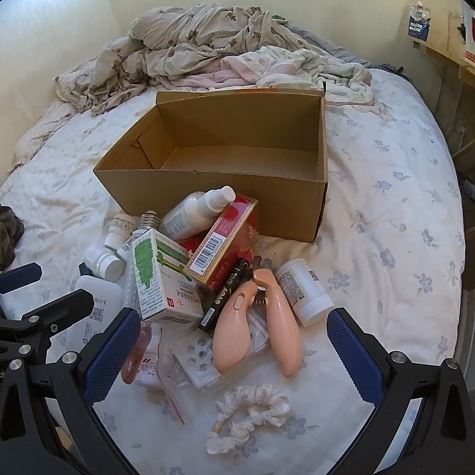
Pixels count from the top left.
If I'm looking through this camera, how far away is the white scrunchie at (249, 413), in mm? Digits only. 146
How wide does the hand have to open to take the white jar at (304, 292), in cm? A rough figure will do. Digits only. 3
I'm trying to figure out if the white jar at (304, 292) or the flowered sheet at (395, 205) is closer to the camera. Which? white jar
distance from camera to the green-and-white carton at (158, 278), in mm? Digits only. 165
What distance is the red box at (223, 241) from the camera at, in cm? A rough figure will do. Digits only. 18
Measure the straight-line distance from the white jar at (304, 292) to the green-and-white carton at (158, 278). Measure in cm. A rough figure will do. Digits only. 12
